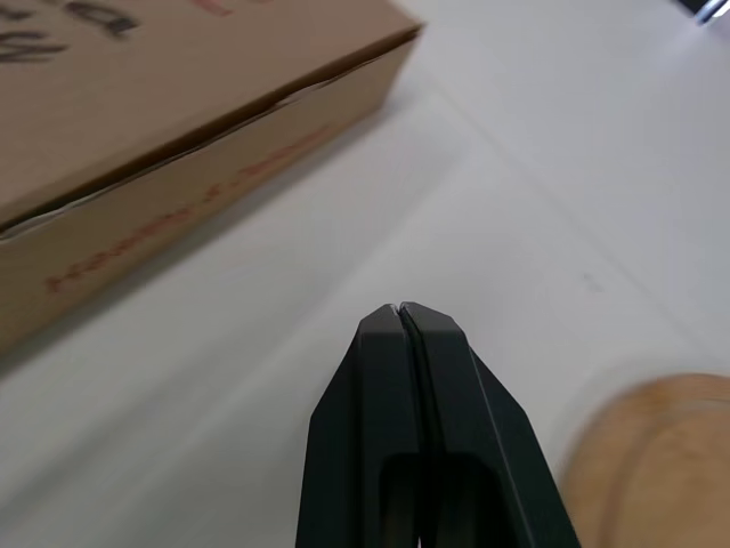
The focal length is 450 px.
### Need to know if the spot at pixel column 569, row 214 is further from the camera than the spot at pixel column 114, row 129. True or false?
True

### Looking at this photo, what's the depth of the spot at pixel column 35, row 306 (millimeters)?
Approximately 113 mm

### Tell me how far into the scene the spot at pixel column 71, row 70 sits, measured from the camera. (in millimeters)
Approximately 104 mm

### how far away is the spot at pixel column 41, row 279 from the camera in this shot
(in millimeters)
Approximately 106 mm

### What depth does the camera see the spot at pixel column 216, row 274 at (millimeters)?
Approximately 155 mm

